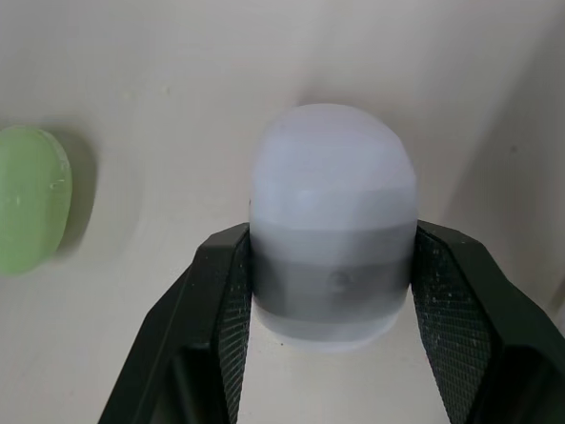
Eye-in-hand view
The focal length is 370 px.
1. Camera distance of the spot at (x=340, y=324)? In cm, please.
8.4 cm.
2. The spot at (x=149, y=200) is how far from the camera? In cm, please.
13.8 cm.
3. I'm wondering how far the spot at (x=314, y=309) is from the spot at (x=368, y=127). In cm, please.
4.3 cm.
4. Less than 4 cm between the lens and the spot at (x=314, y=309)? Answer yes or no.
No.
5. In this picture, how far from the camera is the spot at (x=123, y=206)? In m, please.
0.141 m.
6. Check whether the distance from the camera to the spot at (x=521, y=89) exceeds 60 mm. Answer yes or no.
Yes.
